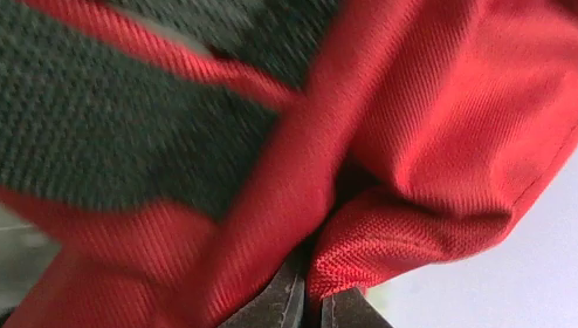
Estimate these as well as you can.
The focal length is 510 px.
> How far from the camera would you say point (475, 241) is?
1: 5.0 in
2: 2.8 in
1
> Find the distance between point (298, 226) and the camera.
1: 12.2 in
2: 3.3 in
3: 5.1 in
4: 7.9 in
3
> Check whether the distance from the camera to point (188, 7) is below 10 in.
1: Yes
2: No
1
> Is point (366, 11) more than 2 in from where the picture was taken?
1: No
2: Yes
2
